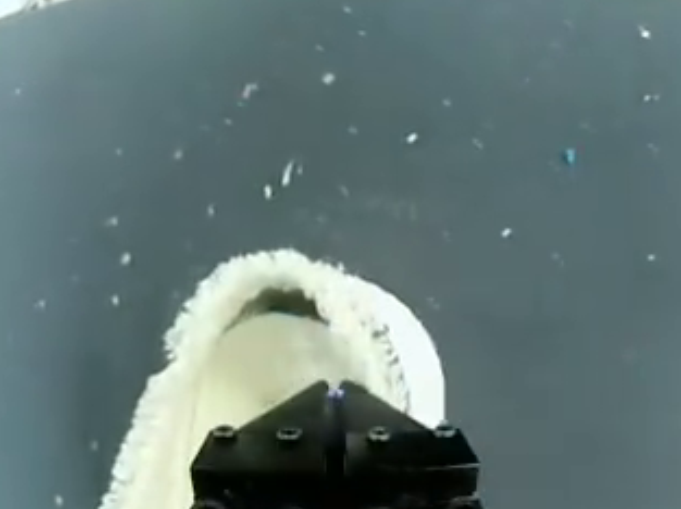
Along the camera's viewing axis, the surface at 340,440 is 0.089 meters out.
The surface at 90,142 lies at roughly 0.180 meters from the camera.
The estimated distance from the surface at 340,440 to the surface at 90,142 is 0.168 meters.
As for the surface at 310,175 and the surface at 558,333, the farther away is the surface at 310,175.
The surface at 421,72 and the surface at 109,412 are 0.179 meters apart.
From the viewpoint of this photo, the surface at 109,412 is 0.164 meters away.
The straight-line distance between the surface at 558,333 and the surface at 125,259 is 0.160 meters.
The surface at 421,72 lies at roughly 0.152 meters from the camera.
